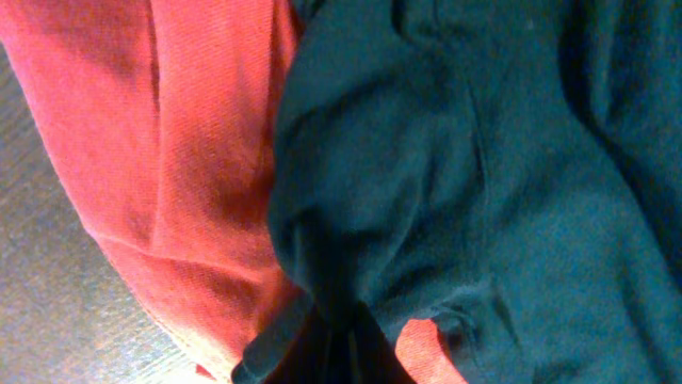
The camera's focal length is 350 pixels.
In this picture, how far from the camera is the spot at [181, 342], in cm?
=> About 11.8cm from the camera.
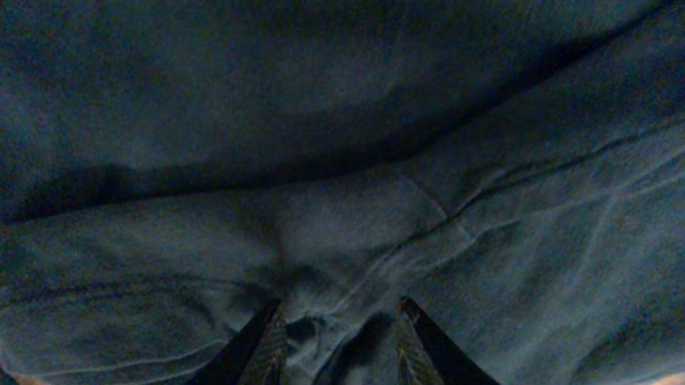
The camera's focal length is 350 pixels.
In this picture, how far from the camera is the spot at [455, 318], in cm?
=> About 10.2cm from the camera.
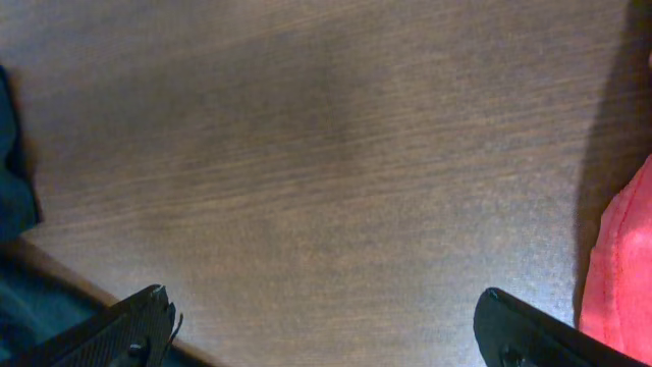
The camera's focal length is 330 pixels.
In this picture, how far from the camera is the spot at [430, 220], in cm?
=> About 17.6cm from the camera.
